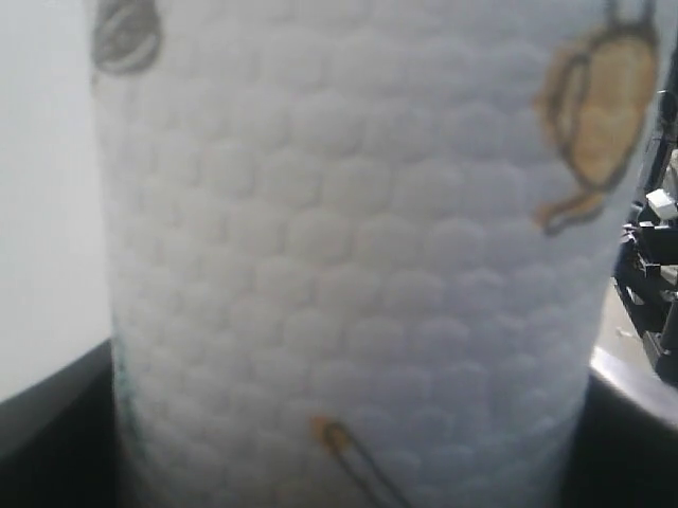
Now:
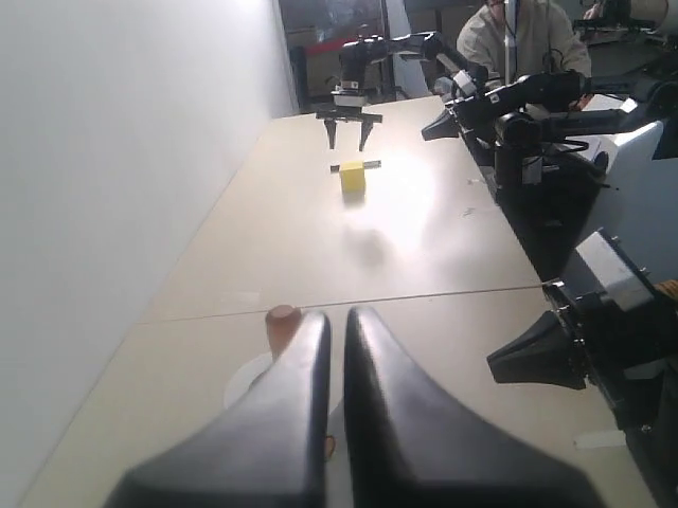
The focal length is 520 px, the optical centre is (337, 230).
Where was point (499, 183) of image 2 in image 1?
[670, 348]
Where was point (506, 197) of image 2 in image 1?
[676, 369]
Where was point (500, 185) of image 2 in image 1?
[671, 351]
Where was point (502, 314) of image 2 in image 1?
out of view
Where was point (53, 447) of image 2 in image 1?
out of view
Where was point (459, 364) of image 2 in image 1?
out of view
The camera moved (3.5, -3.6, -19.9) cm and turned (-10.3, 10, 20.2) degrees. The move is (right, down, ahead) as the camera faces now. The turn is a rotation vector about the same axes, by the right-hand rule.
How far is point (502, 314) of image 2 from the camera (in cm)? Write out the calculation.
Same point in image 1: out of view, so can't triangulate
Estimated depth ≈ 77.5 cm
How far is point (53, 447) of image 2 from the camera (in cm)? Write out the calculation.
Same point in image 1: out of view, so can't triangulate
Estimated depth ≈ 69.4 cm
